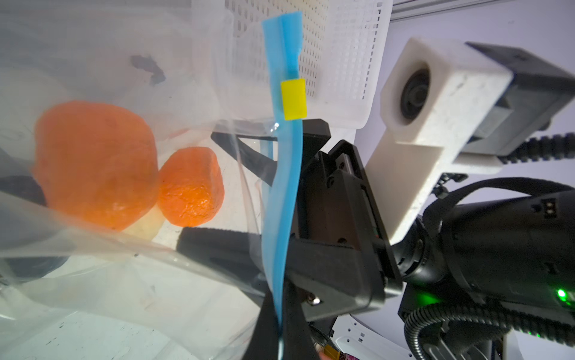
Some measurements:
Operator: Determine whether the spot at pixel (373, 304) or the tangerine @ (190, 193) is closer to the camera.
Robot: spot at pixel (373, 304)
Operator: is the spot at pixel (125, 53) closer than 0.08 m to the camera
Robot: No
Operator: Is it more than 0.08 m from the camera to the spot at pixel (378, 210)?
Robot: Yes
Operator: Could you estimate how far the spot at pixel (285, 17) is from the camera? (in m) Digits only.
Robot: 0.072
